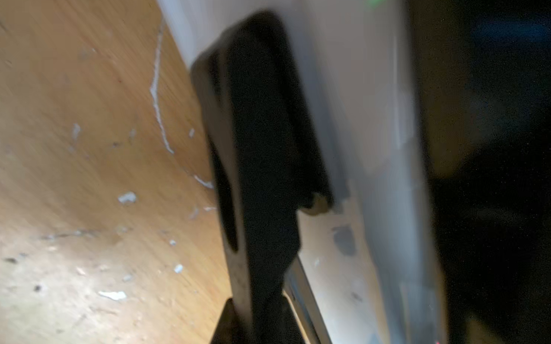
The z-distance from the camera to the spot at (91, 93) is 9 cm.
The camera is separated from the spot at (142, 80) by 10 cm.
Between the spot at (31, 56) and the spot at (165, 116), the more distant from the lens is the spot at (165, 116).
